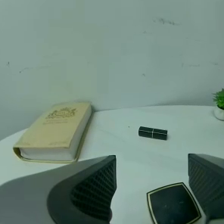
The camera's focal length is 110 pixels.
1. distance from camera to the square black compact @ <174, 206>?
Depth: 5 in.
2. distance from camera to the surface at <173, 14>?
Depth: 11 in.
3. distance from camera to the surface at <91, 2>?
Depth: 11 in.
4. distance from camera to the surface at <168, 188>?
Depth: 6 in.
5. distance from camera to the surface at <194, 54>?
Depth: 13 in.
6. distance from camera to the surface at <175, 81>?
Depth: 15 in.
